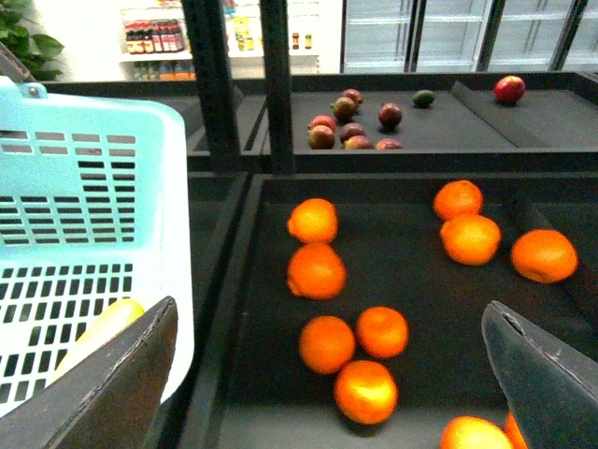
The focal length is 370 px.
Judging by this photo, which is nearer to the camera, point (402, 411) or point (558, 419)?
point (558, 419)

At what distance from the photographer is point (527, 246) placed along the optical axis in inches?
25.40

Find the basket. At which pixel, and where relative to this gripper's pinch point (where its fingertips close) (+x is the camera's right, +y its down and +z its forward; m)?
(94, 187), offset (-0.228, -0.067, 0.298)

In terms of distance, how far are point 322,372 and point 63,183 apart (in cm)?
39.0

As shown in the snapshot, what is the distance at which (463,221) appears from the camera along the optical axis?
0.700 m

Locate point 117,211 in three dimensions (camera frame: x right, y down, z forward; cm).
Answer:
(-20.8, -2.0, 42.2)

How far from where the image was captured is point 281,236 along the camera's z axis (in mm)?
750

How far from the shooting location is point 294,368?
525mm

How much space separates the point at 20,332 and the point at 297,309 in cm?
36.6

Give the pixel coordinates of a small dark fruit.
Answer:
(425, 98)

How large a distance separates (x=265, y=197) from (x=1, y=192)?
20.55 inches

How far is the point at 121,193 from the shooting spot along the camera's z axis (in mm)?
401

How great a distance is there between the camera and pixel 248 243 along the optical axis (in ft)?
1.880

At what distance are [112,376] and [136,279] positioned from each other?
394mm

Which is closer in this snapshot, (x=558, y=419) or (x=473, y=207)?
(x=558, y=419)

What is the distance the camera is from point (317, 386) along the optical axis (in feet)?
1.658

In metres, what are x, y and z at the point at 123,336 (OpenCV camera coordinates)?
(-0.038, 0.023, 0.081)

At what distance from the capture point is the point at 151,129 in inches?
14.30

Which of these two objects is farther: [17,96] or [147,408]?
[17,96]
